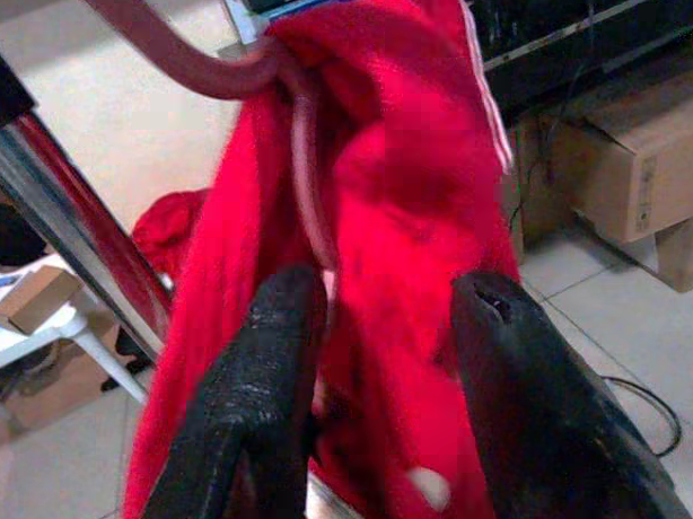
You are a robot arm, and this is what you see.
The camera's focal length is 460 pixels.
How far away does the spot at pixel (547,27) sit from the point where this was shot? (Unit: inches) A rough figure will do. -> 22in
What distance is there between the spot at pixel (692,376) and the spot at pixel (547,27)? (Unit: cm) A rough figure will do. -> 71cm
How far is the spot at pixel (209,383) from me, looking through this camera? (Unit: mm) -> 62mm
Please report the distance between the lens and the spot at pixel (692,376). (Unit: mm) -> 854mm
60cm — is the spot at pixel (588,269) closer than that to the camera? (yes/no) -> no
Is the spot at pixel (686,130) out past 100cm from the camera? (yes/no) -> no
